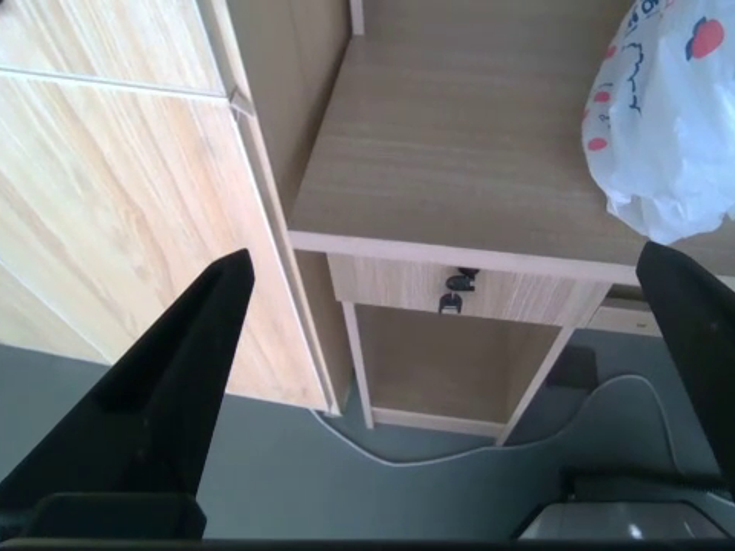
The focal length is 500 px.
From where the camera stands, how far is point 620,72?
0.449 meters

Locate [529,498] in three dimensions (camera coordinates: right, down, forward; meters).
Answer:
(0.330, 0.455, 1.002)

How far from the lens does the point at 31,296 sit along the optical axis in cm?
87.9

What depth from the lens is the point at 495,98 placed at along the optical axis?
1.931ft

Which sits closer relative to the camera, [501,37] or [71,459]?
[71,459]

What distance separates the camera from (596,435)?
1.058m

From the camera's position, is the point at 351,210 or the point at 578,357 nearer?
the point at 351,210

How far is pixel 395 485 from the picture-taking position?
103.5cm

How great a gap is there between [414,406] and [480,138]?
614 millimetres

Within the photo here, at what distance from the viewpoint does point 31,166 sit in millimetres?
555

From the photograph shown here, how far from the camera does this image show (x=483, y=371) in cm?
103.6

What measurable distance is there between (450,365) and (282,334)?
419 millimetres

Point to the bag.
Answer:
(717, 106)

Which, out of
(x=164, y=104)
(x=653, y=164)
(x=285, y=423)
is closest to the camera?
(x=653, y=164)

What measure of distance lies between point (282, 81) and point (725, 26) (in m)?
0.367

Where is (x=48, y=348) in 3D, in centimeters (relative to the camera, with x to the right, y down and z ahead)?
(-68.5, 15.8, 112.0)

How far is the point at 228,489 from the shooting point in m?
1.061

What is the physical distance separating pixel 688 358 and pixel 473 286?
0.411 m
